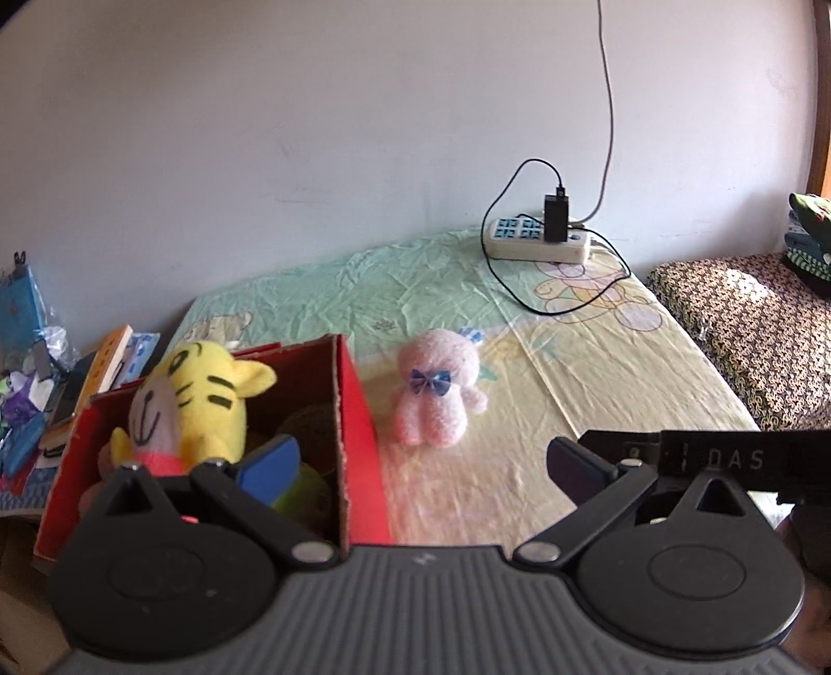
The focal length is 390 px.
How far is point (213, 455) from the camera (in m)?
0.188
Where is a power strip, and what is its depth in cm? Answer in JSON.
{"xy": [509, 238], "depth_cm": 58.4}
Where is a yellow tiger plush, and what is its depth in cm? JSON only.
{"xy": [188, 406], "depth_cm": 19.7}
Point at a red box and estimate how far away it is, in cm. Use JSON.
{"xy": [316, 371], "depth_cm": 31.6}
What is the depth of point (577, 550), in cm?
6.0
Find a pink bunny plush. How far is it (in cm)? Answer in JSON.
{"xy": [437, 364], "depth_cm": 36.2}
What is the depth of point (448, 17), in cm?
44.7
